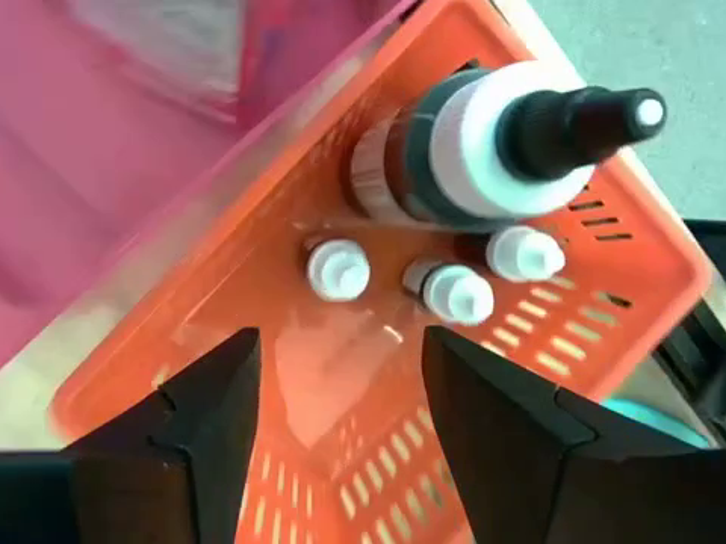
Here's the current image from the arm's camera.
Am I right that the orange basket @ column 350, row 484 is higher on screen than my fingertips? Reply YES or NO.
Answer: NO
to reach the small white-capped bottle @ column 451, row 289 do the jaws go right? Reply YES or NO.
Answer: YES
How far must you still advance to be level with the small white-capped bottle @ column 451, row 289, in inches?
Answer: 1.6 inches
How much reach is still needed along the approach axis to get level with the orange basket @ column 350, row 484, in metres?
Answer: 0.050 metres
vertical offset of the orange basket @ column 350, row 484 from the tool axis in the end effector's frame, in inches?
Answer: down by 3.4 inches
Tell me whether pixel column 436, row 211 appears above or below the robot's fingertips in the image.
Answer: above
